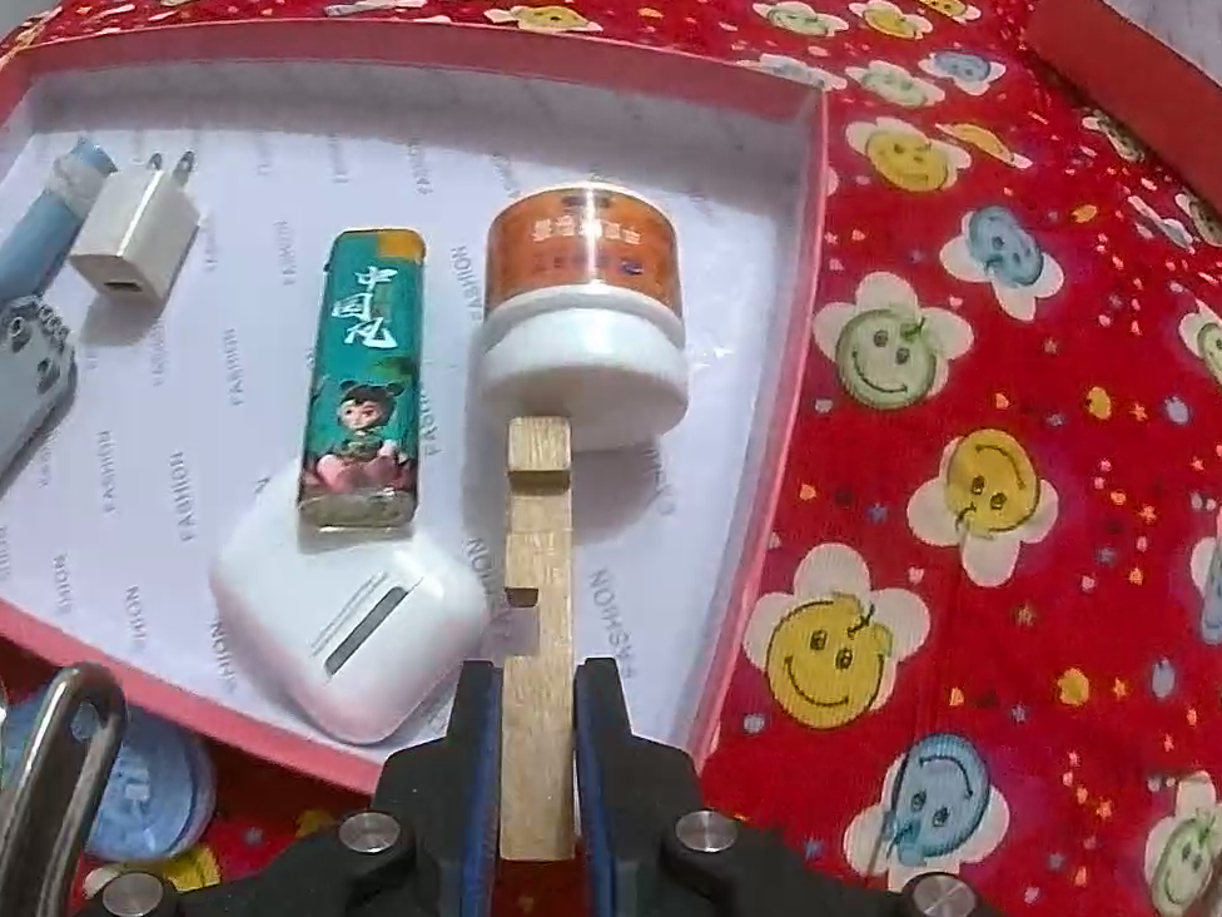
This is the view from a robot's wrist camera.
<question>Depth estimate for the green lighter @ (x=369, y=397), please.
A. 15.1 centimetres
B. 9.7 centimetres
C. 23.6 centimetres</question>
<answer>A.</answer>
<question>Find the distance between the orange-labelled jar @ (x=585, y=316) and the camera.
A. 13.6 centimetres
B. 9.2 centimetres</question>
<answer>A.</answer>
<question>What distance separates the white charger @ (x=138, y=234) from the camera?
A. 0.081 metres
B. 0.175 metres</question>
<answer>B.</answer>
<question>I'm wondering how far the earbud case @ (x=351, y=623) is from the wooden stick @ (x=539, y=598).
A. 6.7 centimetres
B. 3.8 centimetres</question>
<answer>B.</answer>
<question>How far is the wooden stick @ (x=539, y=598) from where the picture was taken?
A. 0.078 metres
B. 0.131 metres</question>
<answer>B.</answer>
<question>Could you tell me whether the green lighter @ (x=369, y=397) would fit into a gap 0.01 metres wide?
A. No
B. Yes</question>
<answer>A.</answer>
